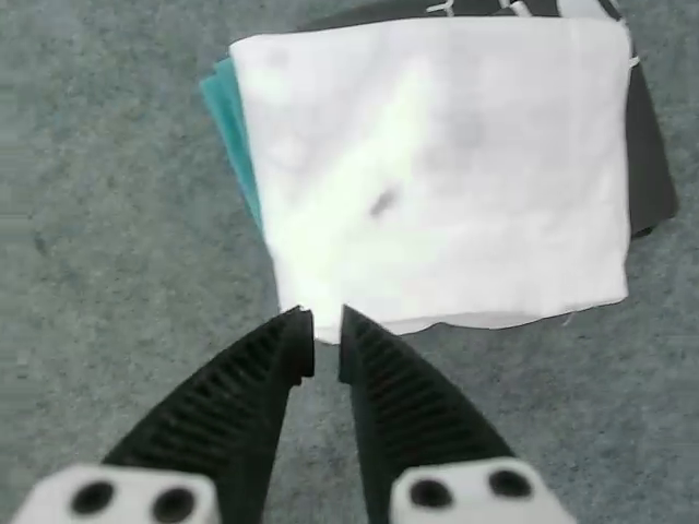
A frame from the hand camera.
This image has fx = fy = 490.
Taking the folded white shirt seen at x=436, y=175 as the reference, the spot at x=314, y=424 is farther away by 6.5 cm.
